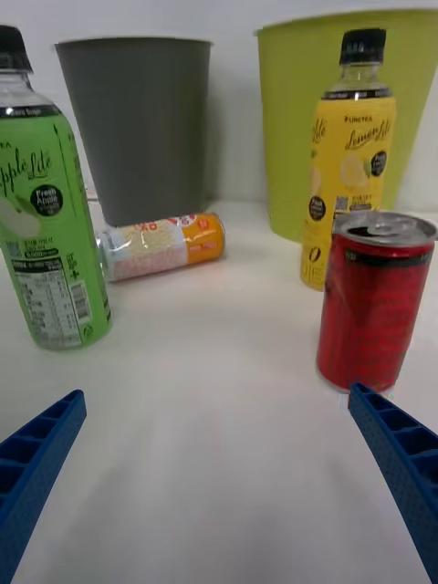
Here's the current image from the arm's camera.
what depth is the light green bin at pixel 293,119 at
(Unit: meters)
0.381 m
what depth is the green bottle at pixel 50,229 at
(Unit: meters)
0.228 m
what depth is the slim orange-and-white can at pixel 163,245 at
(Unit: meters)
0.365 m
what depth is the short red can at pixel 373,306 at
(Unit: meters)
0.189 m
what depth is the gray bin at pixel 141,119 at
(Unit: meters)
0.435 m
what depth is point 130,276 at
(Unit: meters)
0.366 m
